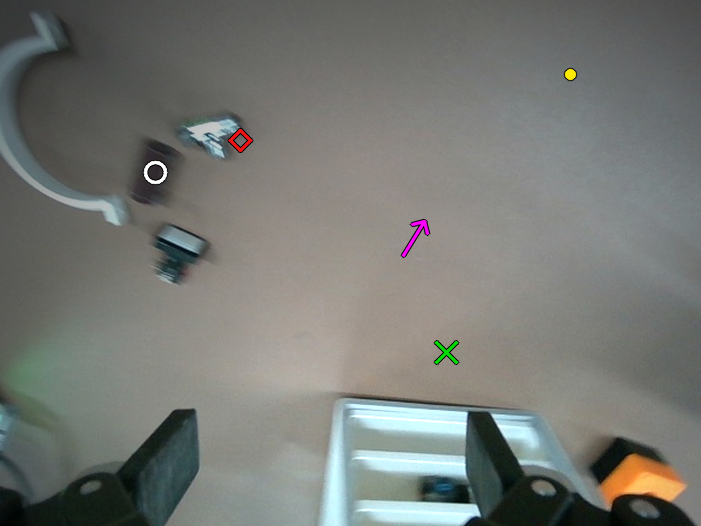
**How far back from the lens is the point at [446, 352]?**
Approximately 0.585 m.

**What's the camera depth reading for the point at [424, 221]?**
I'd say 0.507 m.

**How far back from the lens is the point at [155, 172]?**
0.461 m.

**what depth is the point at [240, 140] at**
The camera is 0.469 m from the point at [240, 140].

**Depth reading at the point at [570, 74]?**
I'd estimate 0.441 m.

